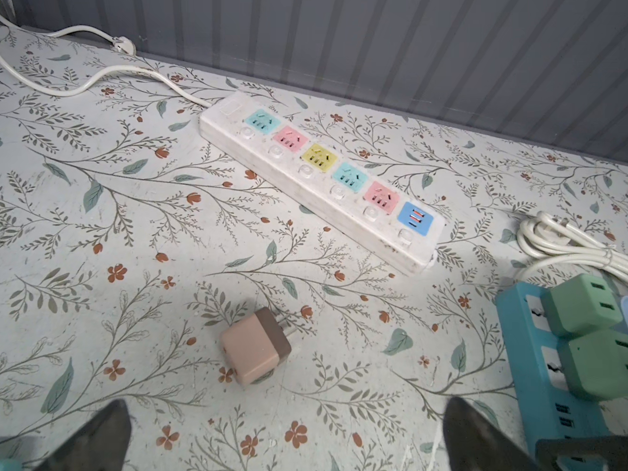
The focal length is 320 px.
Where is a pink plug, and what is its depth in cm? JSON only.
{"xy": [256, 349], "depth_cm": 24.4}
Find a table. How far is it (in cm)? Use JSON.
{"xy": [29, 246], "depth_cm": 28.2}
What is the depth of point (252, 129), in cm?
38.0
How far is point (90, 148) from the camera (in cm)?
35.7
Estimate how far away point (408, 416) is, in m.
0.263
